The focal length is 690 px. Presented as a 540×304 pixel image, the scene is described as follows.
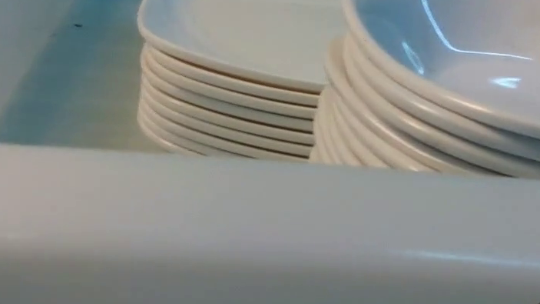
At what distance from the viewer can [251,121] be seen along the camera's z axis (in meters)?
0.33

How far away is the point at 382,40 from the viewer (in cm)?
23.4

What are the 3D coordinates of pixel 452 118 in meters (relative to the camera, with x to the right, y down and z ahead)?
(0.048, -0.009, 0.180)

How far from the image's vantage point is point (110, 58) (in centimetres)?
48.8

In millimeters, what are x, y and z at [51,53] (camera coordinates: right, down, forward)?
(-147, -66, 487)

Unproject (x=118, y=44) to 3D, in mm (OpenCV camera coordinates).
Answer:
(-107, -76, 507)

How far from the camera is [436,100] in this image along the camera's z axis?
18.2 centimetres

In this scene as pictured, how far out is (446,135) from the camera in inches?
7.24

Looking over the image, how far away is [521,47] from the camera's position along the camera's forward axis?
0.858 ft

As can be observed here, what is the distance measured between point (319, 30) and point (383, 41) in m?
0.19

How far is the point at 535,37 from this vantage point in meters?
0.26

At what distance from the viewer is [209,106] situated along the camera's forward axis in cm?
33.0

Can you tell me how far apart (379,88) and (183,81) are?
0.493 feet

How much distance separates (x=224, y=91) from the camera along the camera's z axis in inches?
12.66

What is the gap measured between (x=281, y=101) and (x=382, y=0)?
0.09 m

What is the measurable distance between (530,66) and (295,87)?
0.341 feet
